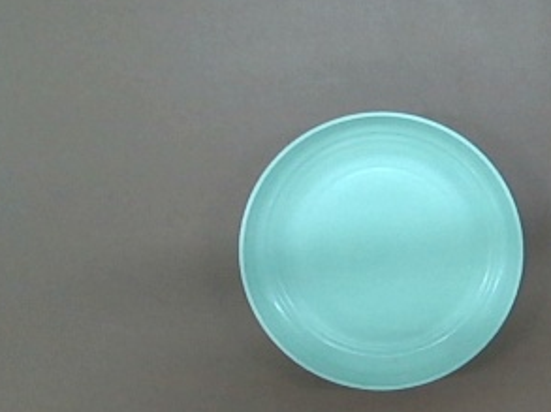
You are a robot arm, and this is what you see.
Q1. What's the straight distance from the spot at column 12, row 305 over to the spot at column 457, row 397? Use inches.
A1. Roughly 13.4 inches.

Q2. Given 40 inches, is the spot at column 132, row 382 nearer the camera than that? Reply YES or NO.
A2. YES.

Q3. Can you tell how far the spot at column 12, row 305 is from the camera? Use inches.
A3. I'd estimate 22.8 inches.

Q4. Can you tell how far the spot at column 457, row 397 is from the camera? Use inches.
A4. Maybe 21.1 inches.

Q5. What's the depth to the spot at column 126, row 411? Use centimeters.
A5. About 57.7 centimeters.

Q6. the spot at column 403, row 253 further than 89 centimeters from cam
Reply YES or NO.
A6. NO.

